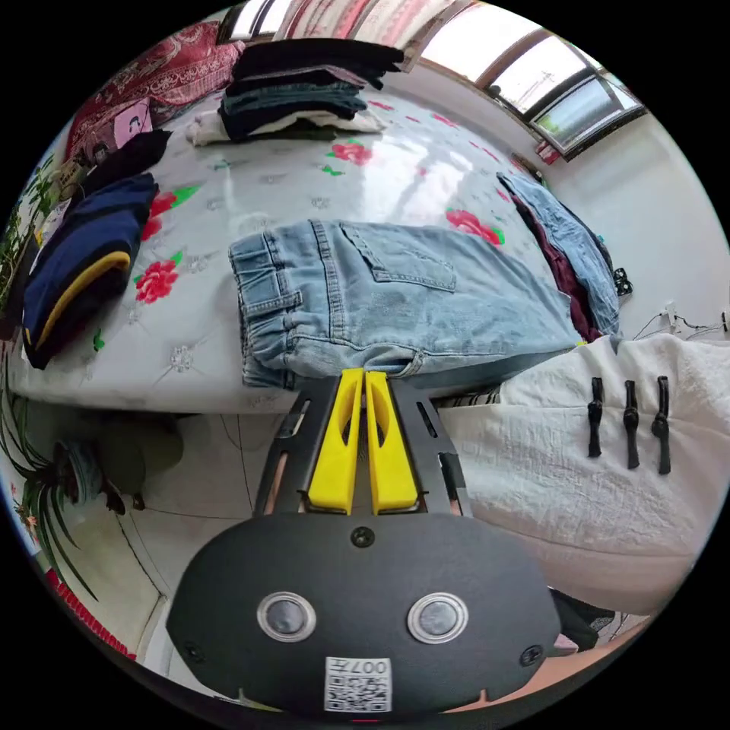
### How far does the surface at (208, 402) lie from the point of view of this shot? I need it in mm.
238

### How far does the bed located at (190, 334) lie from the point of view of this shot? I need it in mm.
219

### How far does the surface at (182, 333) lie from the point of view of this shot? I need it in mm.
215

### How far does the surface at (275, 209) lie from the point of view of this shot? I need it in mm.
293

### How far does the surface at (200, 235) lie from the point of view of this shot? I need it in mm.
242

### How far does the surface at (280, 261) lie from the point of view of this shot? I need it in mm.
214

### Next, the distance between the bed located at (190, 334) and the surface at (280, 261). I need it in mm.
153

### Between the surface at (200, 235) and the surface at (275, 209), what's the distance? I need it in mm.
139

